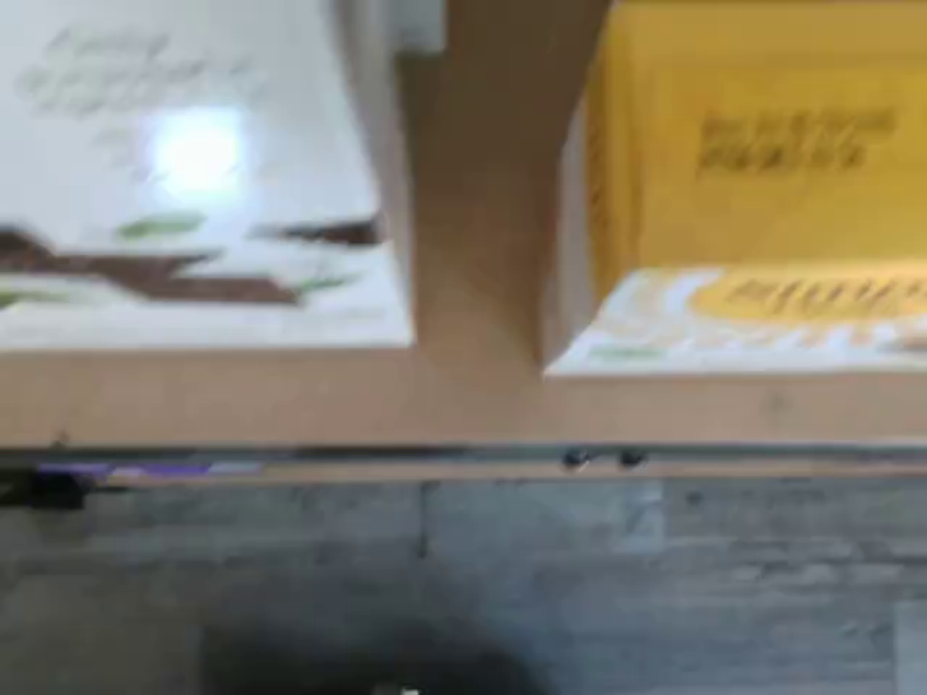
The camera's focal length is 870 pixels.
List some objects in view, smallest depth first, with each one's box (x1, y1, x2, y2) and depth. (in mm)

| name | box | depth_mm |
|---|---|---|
| white box | [0, 0, 413, 350] | 121 |
| yellow box | [545, 0, 927, 375] | 139 |

